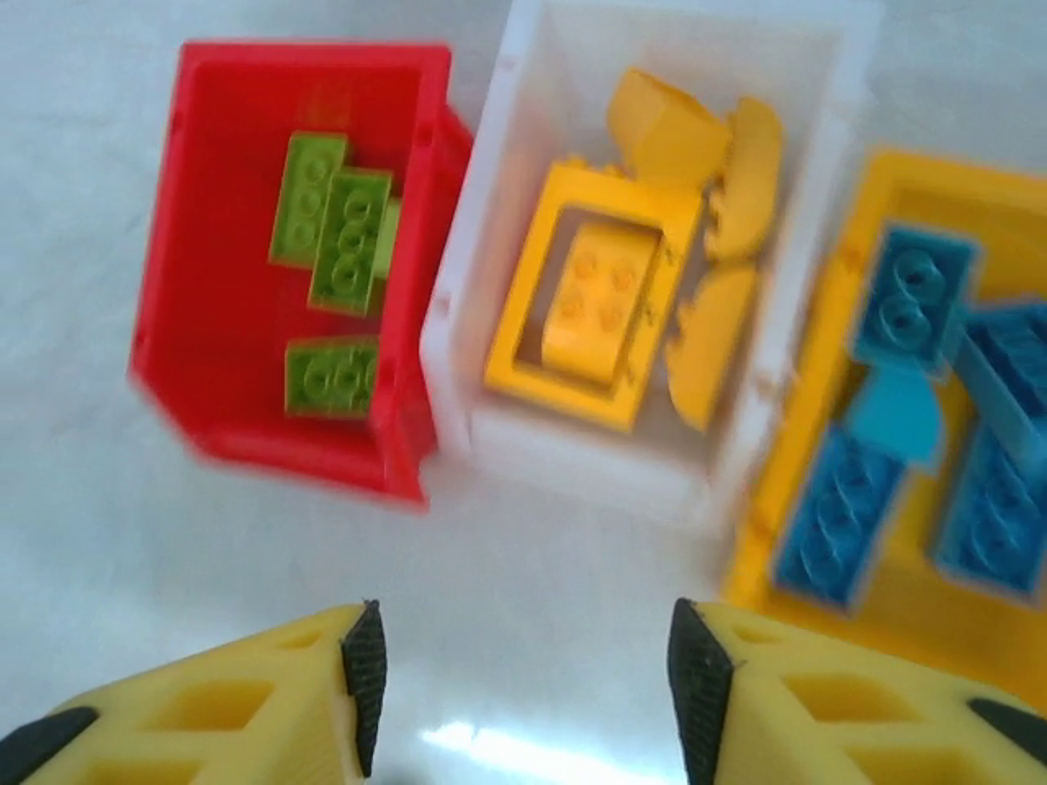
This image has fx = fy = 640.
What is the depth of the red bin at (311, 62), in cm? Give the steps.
Real span ≈ 17.8 cm
Edges: (274, 470), (326, 45)
Span in the image = √((326 − 274)² + (470 − 45)²) = 428 px
Distance from the camera = focal length × real span ÷ span in the image = 640 × 17.8 ÷ 428 = 26.6 cm
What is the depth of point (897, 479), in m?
0.237
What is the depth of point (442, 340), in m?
0.233
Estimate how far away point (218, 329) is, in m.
0.303
